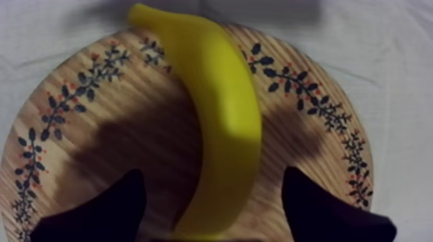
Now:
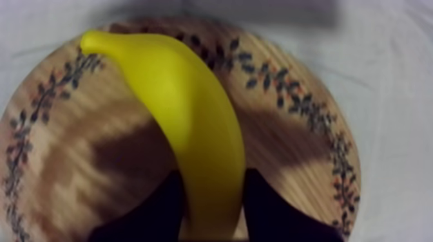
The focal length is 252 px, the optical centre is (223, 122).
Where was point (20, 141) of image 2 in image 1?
[30, 161]
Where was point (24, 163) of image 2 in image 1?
[36, 185]
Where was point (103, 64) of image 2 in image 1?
[121, 72]
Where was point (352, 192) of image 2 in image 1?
[365, 187]
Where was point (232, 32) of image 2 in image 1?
[253, 36]
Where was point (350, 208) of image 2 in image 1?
[364, 203]
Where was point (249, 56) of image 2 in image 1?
[270, 60]
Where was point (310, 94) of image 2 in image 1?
[327, 96]
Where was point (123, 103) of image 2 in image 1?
[143, 114]
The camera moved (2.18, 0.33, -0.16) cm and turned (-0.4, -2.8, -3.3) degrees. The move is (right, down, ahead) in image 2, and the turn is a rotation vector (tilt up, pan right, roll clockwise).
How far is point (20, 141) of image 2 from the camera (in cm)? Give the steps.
Match in image 1: (30, 161)
Lens distortion: too large to triangulate
Estimated depth: about 13.2 cm
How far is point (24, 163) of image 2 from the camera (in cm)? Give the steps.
Match in image 1: (36, 185)
Lens distortion: too large to triangulate
Estimated depth: about 13.6 cm
